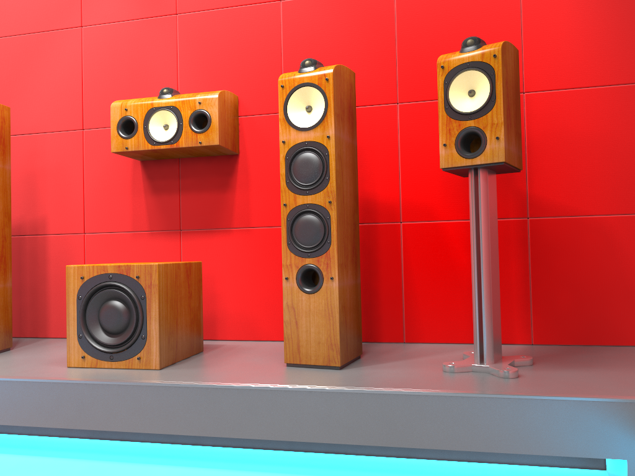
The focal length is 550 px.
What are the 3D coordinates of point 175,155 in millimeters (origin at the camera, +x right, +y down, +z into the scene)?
(-633, -367, 2457)

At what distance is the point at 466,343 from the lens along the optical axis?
7.29 ft

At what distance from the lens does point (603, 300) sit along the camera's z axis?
2.11 m

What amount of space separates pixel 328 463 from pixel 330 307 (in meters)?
0.47

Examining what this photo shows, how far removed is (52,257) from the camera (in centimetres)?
266

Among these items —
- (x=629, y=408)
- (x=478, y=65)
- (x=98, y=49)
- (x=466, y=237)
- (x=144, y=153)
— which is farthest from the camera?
(x=98, y=49)

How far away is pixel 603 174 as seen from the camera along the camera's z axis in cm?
212

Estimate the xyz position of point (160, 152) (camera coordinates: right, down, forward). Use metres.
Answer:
(-0.68, -0.37, 2.38)

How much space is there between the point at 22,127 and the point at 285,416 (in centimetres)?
207

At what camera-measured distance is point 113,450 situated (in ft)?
5.93

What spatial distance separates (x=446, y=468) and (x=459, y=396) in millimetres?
280

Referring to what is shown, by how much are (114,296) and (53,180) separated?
1.07 m

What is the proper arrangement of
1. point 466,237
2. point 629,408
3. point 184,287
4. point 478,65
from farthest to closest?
point 466,237 → point 184,287 → point 478,65 → point 629,408

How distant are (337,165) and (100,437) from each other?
125 cm

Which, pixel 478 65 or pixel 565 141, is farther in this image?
pixel 565 141

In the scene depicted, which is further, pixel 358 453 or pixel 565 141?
pixel 565 141

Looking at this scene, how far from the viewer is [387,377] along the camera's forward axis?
167 centimetres

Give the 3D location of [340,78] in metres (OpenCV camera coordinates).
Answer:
(0.08, -0.54, 1.87)

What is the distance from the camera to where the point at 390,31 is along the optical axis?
232 centimetres

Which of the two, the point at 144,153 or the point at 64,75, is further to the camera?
the point at 64,75

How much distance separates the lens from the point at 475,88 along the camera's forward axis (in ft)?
5.65

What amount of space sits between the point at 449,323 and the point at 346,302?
596 mm

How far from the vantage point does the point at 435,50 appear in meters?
2.27
